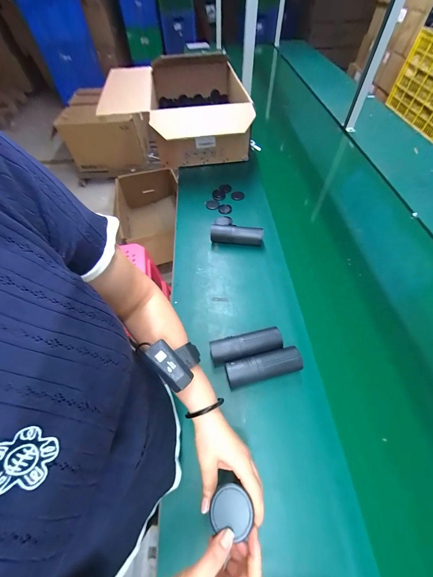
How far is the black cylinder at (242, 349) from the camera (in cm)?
53.4
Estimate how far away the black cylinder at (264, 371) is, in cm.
50.1
